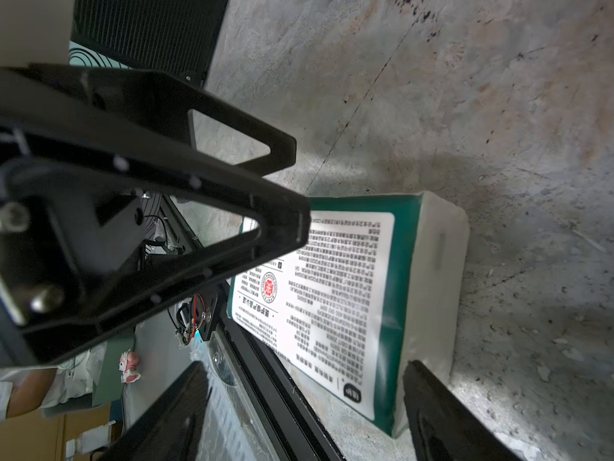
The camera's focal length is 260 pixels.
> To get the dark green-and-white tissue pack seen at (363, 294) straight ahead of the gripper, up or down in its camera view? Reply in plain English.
Shift up, then it points at the dark green-and-white tissue pack seen at (363, 294).
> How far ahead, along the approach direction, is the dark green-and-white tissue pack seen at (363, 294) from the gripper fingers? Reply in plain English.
Approx. 2.9 centimeters.
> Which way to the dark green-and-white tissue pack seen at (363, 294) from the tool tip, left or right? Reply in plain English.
From what I can see, right.
